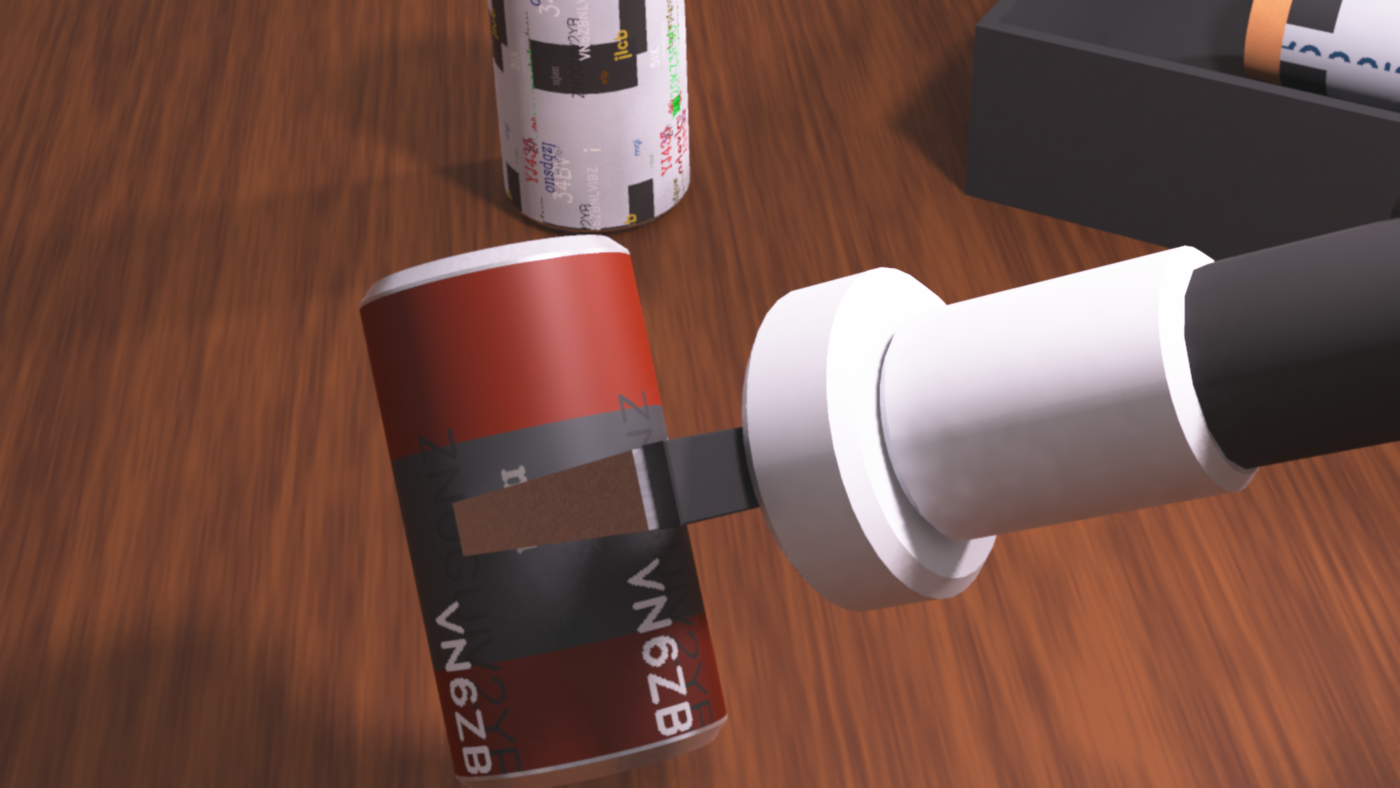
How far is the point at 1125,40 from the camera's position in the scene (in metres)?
0.947

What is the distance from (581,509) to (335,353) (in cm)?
35.9

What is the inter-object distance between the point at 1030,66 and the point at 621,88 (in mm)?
154

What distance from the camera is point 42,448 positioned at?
739 mm

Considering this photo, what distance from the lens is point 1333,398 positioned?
391mm

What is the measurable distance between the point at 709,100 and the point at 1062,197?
0.169 m

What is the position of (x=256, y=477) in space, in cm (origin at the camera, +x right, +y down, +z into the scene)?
(-15.0, 2.8, 72.4)

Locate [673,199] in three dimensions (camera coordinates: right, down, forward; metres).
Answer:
(-0.010, -0.076, 0.842)

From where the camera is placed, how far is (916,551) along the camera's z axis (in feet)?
1.441

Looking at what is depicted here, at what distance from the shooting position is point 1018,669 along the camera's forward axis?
0.644 m

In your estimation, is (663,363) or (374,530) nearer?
(374,530)

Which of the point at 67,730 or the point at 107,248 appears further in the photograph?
the point at 107,248

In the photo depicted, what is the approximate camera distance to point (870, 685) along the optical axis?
64.0cm

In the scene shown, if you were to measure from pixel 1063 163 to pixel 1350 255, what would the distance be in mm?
438

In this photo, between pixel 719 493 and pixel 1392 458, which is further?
pixel 1392 458

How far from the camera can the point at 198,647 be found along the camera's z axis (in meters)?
0.659

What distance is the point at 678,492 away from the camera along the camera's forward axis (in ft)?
1.382
